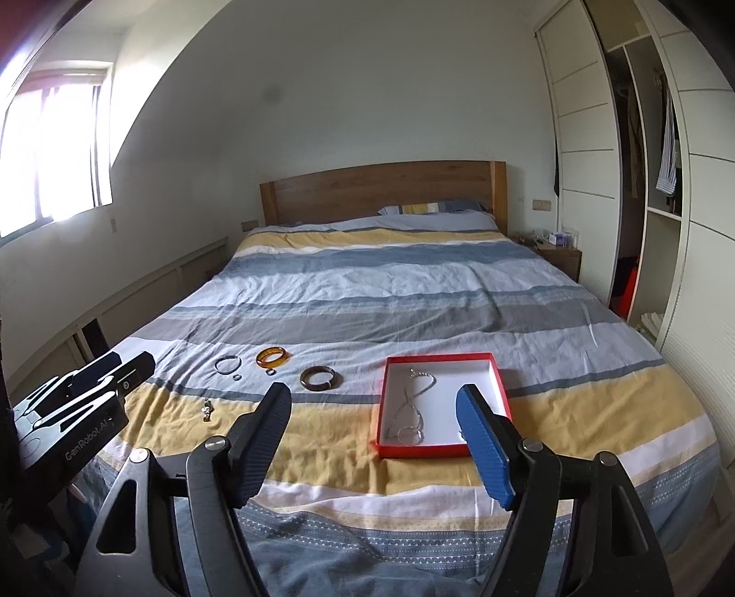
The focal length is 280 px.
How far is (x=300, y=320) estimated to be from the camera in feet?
2.594

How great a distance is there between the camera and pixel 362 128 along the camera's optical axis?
5.748 ft

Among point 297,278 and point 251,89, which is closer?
point 297,278

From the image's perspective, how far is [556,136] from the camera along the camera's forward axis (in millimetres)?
1531

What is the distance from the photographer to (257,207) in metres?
2.084

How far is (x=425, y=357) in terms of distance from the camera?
0.534 m

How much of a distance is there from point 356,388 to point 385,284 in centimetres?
54.0

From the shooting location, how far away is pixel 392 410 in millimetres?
468

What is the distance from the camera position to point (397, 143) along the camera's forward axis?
178.1 cm

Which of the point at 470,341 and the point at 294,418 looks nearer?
the point at 294,418

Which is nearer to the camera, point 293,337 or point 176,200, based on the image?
point 293,337

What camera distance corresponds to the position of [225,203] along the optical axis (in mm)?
2071

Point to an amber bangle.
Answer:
(272,357)

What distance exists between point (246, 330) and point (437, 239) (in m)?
1.155

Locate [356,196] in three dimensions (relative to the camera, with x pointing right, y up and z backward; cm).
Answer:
(-12.9, 84.2, -192.6)

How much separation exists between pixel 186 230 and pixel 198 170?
0.524 meters

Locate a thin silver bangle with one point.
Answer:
[228, 364]

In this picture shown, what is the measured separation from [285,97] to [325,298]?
1.872 meters

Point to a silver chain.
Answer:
(409,404)

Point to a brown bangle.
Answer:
[320, 378]

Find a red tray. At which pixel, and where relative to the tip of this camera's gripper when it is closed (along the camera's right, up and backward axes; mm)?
(495, 383), offset (220, -90, -340)

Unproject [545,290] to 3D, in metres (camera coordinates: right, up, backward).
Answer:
(0.556, 0.072, -0.794)
